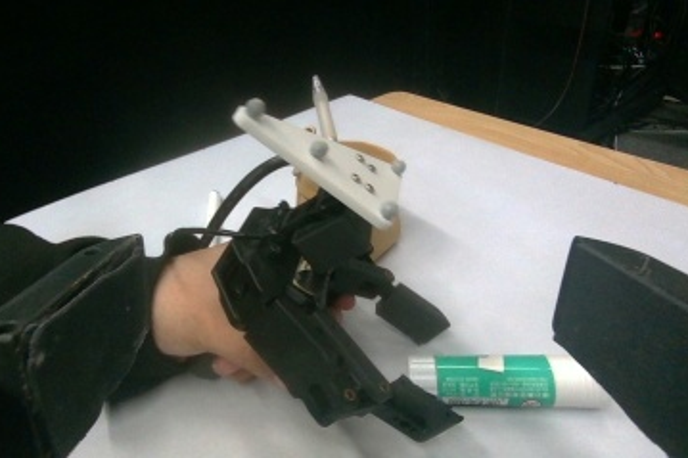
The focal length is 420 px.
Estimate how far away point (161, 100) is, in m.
0.782
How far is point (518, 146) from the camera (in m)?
0.486
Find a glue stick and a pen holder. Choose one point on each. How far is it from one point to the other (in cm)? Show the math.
Glue stick: pixel (470, 380), depth ≈ 21.3 cm
Pen holder: pixel (388, 240), depth ≈ 32.5 cm
Offset across the image ≈ 7.1 cm
Depth offset = 32.5 - 21.3 = 11.2 cm
Total distance = √(offset across the image² + depth offset²) = √(7.1² + 11.2²) = 13.3 cm
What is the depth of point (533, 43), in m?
1.343
